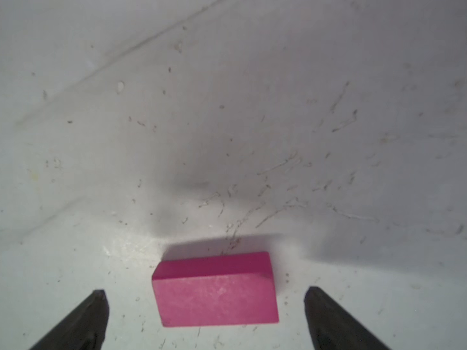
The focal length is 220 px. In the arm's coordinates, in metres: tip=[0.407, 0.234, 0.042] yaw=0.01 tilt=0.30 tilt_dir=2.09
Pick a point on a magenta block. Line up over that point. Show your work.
Magenta block: pixel (215, 290)
Spot straight below the gripper: (208, 283)
Offset right in the picture ≈ 0.003 m
Offset up in the picture ≈ -0.003 m
Picture right, in the arm's axes = (cos(yaw), sin(yaw)) = (cos(0.01), sin(0.01)) = (1.000, 0.010)
Picture up, in the arm's axes = (-sin(yaw), cos(yaw)) = (-0.010, 1.000)
Move = offset right * picture right + offset up * picture up = 0.003 * (1.000, 0.010) + (-0.003) * (-0.010, 1.000) = (0.003, -0.003) m
Goal = tip + move = (0.407, 0.234) + (0.003, -0.003) = (0.410, 0.231) m
Distance to move = sqrt(0.003^2 + (-0.003)^2) = 0.004 m
Lined up to begin with (within 0.02 m)? 0.004 < 0.02, so yes
